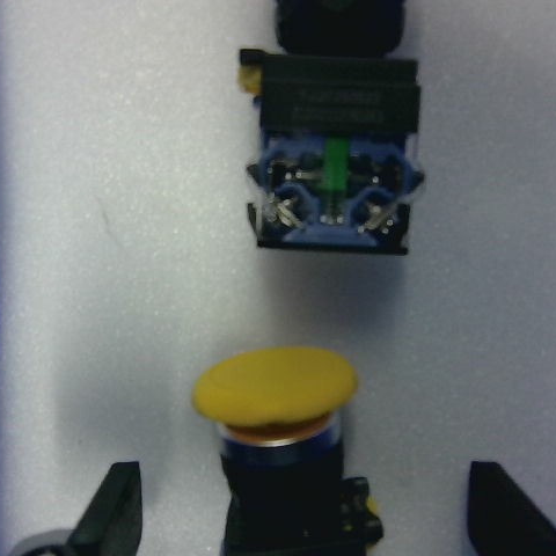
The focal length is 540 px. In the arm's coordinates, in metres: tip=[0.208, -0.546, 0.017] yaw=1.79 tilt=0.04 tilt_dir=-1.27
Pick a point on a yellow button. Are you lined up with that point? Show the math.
Yellow button: pixel (294, 382)
Where the gripper would land: (309, 472)
Offset right in the image ≈ -0.004 m
Offset up in the image ≈ 0.032 m
Image right, in the arm's axes = (cos(yaw), sin(yaw)) = (cos(1.79), sin(1.79)) = (-0.217, 0.976)
Image up, in the arm's axes = (-sin(yaw), cos(yaw)) = (-0.976, -0.217)
Move = offset right * image right + offset up * image up = -0.004 * (-0.217, 0.976) + 0.032 * (-0.976, -0.217) = (-0.030, -0.011) m
Target = tip + move = (0.208, -0.546) + (-0.030, -0.011) = (0.178, -0.557) m
Length of the move = sqrt((-0.030)^2 + (-0.011)^2) = 0.032 m
Lined up (within 0.02 m)? 0.032 >= 0.02, so no
